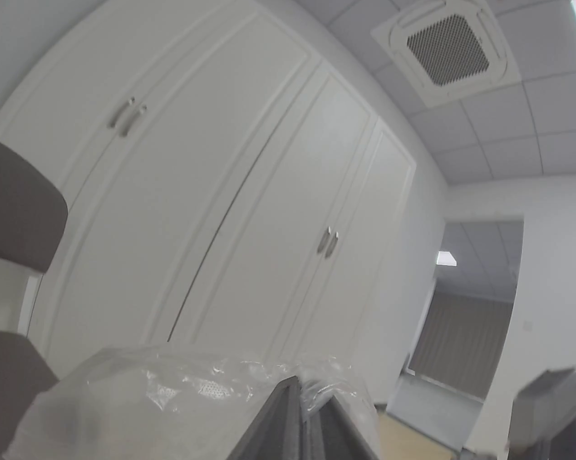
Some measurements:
Prompt: How much distance separates the camera from the surface at 380,396?
[a] 312 cm [b] 195 cm [c] 122 cm
Response: b

Prompt: Which would the camera see as farther away: the surface at 412,302 or the surface at 245,313?
[a] the surface at 412,302 [b] the surface at 245,313
Response: a

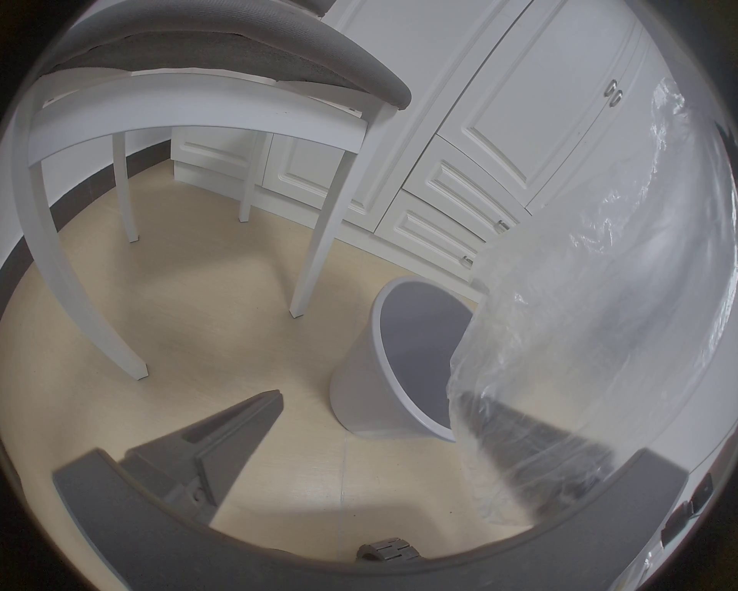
Prompt: How much distance separates the camera from the surface at 208,239?
[a] 77 cm [b] 13 cm [c] 43 cm [d] 24 cm
Response: c

Prompt: Which would the camera see as farther away: the surface at 397,212 or the surface at 336,360?
[a] the surface at 397,212 [b] the surface at 336,360
Response: a

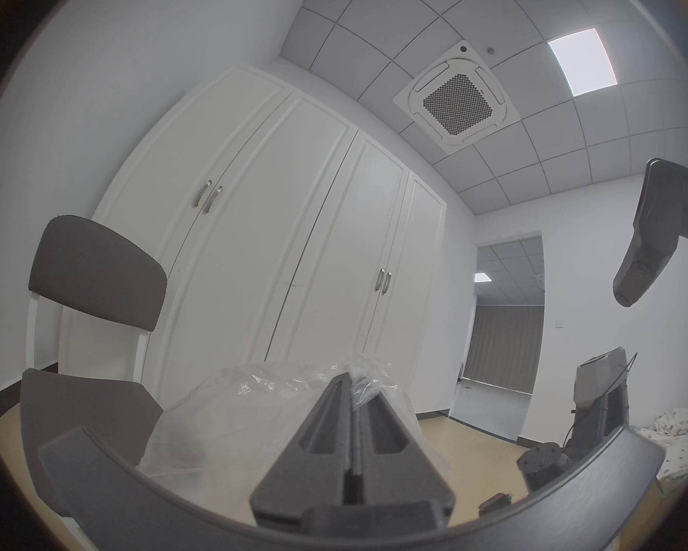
Prompt: How much distance separates the camera from the surface at 432,339?
[a] 1593 cm [b] 386 cm [c] 190 cm [d] 784 cm
Response: c

Prompt: Which would the camera see as farther away: the surface at 481,158 or the surface at 359,217?
[a] the surface at 359,217 [b] the surface at 481,158
Response: b

